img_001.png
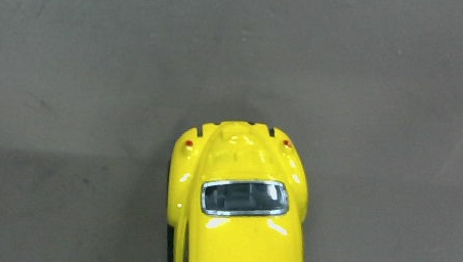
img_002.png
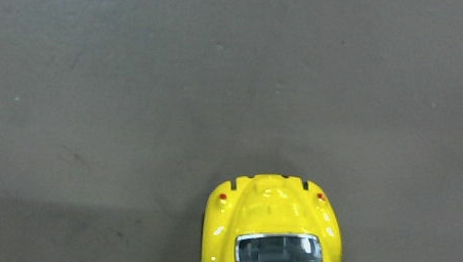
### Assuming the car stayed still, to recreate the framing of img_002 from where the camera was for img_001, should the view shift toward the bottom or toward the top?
toward the top

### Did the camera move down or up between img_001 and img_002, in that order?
up

